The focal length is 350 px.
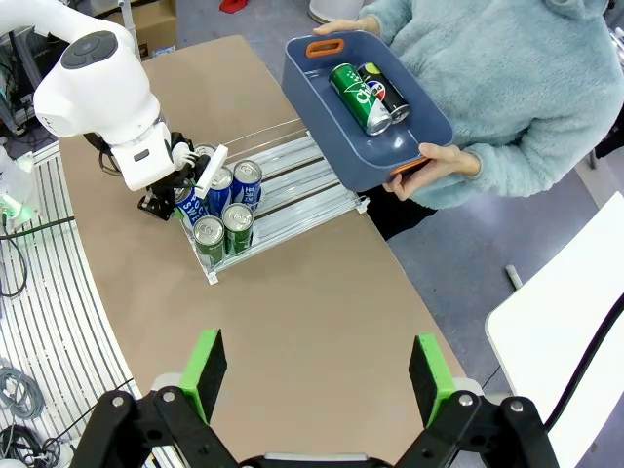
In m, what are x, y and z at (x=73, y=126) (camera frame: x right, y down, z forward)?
(-0.277, -0.135, 0.327)

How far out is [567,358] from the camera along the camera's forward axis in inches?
30.08

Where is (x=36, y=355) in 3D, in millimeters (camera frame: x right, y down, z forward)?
(-664, 273, 630)

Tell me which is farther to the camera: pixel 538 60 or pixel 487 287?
pixel 487 287

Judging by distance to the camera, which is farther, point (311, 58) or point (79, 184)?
point (79, 184)

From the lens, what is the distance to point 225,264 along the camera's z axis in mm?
669

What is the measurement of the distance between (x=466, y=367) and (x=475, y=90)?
1.552 metres

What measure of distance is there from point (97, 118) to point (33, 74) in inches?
67.98

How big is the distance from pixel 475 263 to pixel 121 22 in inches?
96.71

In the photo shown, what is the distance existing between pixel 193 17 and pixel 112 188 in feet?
6.992

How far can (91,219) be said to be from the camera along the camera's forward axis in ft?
2.134

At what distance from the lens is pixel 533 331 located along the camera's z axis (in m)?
0.772

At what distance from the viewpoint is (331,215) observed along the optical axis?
2.491 ft

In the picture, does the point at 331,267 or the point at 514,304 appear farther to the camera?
the point at 514,304

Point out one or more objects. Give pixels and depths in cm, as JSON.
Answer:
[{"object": "blue-grey bin", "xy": [322, 107], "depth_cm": 49.9}, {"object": "black can", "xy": [385, 93], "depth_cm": 55.9}, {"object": "dispenser", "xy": [292, 171], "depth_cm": 78.4}, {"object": "green can", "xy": [356, 97], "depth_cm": 55.1}]

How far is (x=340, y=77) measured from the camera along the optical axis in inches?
22.10

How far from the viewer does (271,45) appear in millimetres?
2113

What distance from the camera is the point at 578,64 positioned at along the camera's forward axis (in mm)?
362
